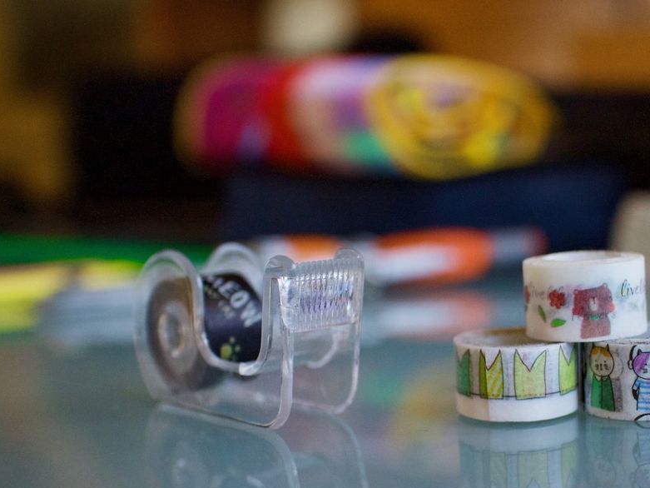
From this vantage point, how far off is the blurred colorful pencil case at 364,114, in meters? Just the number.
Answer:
0.707
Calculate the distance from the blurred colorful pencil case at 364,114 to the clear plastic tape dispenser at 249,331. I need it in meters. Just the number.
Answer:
0.322
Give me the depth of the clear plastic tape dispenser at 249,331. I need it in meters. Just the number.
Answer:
0.395
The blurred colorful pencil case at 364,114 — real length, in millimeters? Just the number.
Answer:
170
